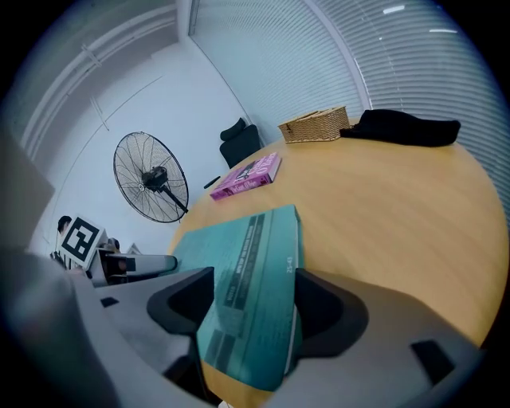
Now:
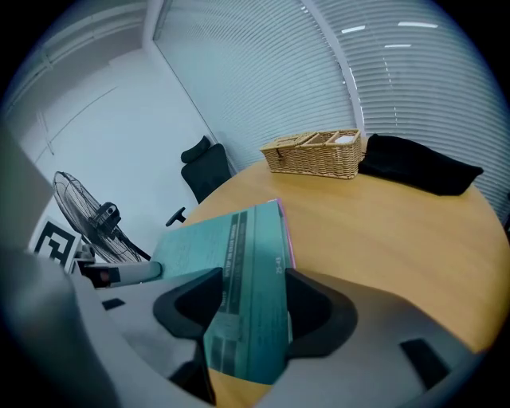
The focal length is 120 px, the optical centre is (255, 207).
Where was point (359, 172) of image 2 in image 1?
[344, 136]
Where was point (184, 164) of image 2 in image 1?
[222, 142]
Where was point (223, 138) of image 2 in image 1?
[257, 120]
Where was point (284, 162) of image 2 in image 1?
[292, 133]
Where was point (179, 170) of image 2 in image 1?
[218, 146]
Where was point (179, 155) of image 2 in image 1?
[219, 134]
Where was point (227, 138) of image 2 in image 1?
[260, 120]
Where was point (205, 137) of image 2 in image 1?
[241, 119]
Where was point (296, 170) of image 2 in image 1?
[299, 139]
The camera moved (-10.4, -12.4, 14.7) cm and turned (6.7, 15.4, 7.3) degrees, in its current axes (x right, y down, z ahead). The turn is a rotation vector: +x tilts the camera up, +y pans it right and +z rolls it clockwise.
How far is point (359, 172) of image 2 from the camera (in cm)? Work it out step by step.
Same point in image 1: (344, 136)
Lens distortion: too large to triangulate
Estimated depth ≈ 23.3 cm
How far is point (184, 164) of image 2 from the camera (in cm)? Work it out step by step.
Same point in image 1: (222, 142)
Lens distortion: too large to triangulate
Estimated depth ≈ 105.3 cm
